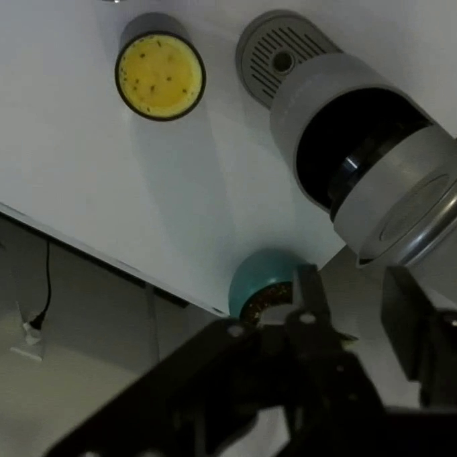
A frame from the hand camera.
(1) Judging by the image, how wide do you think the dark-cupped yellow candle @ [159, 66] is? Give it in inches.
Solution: 3 in
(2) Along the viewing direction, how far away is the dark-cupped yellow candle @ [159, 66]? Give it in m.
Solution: 0.50 m
